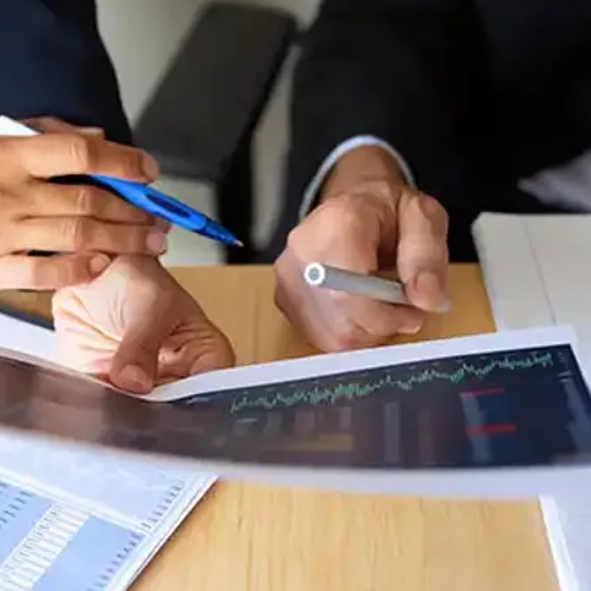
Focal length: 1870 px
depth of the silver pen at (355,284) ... 786 mm.
